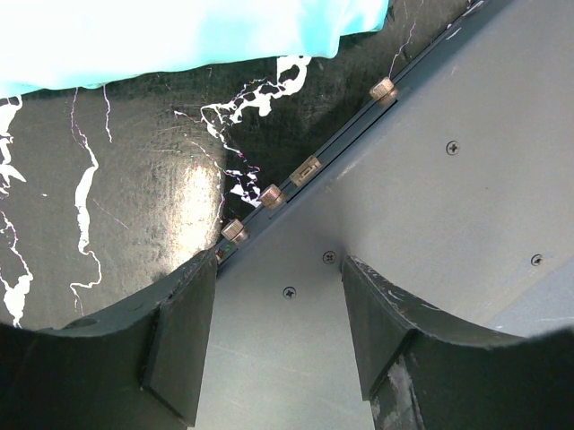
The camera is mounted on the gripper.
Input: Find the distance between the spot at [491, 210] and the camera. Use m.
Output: ~0.15 m.
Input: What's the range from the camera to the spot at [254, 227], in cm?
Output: ~16 cm.
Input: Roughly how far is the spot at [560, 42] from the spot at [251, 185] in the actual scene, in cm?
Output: ~14 cm.
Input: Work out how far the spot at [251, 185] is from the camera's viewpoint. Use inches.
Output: ~7 in.
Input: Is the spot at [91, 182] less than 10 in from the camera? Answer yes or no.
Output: Yes.
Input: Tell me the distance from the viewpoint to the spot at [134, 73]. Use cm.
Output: ~14 cm.
